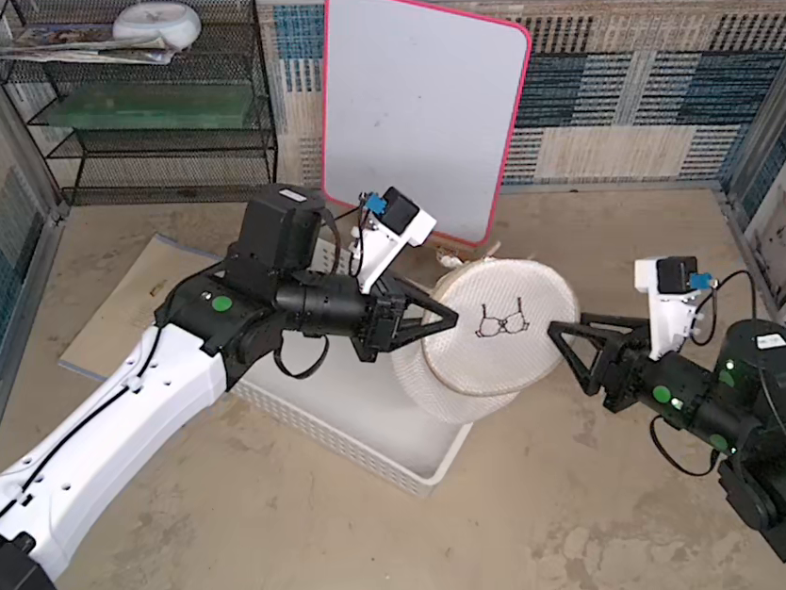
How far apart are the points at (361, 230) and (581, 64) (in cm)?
62.2
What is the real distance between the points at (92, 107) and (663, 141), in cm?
90.6
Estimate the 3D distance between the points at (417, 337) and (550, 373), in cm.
16.4
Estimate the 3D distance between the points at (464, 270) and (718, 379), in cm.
23.6
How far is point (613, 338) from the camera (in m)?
0.65
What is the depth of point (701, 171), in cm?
125.1
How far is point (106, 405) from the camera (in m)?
0.48
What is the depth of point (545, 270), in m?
0.70
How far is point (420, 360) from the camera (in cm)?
71.1
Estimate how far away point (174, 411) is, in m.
0.50
